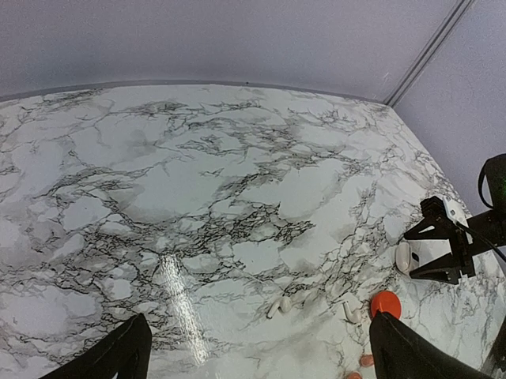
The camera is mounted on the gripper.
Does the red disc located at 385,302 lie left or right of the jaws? Right
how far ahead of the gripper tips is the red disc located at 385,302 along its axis ~0.154 m
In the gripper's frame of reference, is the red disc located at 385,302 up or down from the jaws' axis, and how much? Down: 0.165 m
